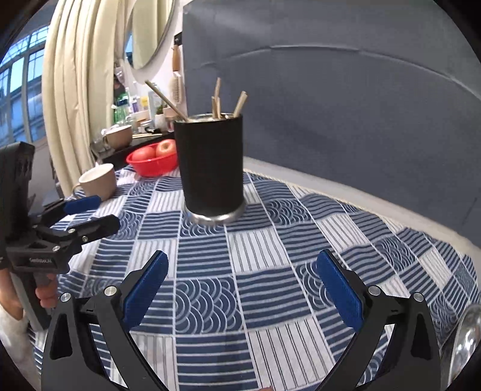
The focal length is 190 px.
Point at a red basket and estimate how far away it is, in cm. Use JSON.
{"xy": [157, 166], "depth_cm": 43.3}
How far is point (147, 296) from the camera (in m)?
0.078
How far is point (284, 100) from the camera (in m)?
0.383
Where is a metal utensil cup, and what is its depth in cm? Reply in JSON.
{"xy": [209, 146], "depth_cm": 23.7}
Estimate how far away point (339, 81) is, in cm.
27.9
